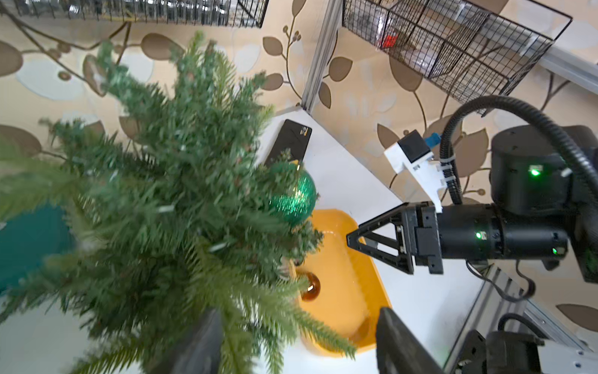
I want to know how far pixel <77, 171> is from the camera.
15.4 centimetres or so.
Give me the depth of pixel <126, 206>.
I'd say 13.0 centimetres.
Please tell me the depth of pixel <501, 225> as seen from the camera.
Its depth is about 25.8 centimetres.
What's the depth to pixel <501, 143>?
I'd estimate 23.9 centimetres.
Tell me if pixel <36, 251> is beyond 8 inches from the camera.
yes
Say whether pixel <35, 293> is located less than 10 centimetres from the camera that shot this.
no
